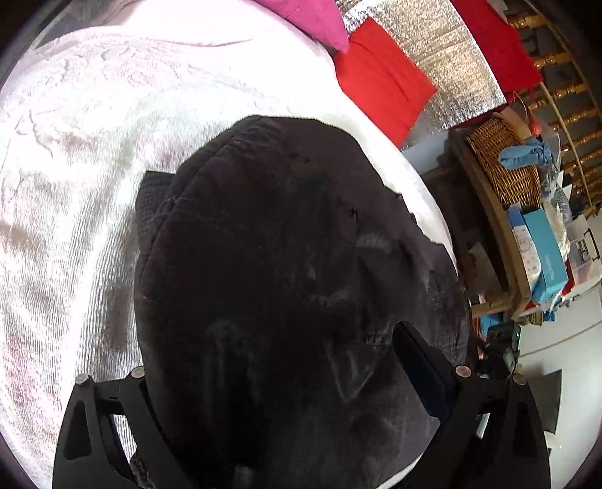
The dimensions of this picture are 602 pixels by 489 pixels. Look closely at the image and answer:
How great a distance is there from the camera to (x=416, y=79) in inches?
22.28

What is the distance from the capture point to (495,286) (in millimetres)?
684

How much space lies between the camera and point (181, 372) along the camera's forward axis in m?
0.063

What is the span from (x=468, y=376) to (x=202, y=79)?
0.319 m

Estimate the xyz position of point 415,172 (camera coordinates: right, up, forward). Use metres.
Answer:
(0.400, 0.300, 0.692)

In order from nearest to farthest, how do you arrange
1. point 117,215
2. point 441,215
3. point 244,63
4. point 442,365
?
point 442,365 < point 117,215 < point 244,63 < point 441,215

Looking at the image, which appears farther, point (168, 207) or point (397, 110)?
point (397, 110)

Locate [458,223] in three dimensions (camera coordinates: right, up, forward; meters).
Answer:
(0.746, 0.163, 0.891)

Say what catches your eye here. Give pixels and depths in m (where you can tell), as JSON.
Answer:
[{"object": "white bed sheet", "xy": [75, 169]}, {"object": "large black garment", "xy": [271, 263]}, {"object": "red pillow", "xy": [380, 82], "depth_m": 0.532}, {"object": "pink pillow", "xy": [316, 18]}, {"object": "silver quilted headboard", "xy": [444, 56]}, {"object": "wicker basket", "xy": [511, 185]}]

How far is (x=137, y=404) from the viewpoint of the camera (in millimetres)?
47

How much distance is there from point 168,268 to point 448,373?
111 millimetres

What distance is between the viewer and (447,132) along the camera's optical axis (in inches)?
31.65

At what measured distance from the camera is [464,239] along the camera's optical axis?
901mm

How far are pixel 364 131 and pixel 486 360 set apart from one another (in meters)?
0.476

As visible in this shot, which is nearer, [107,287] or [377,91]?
[107,287]

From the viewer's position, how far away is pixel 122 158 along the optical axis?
0.108m

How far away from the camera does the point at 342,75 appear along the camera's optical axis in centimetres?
48.6

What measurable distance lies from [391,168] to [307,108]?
246 millimetres
